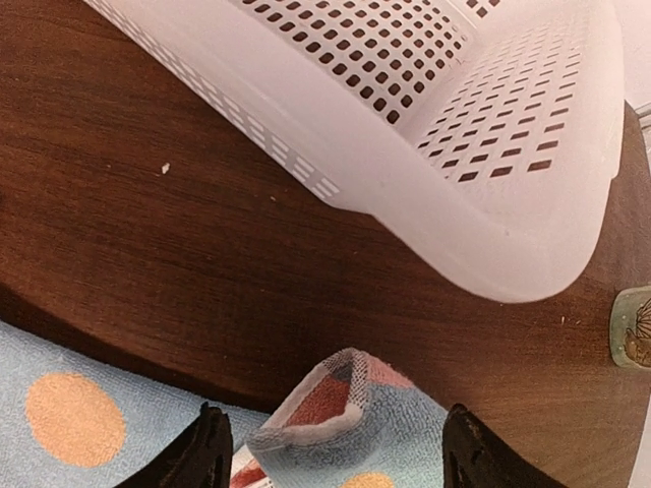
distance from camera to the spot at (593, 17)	12.0 centimeters
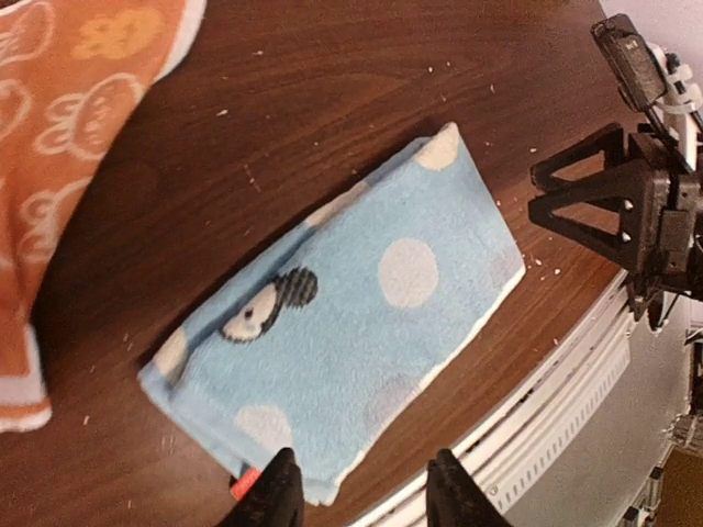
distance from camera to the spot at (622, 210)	17.0 centimeters
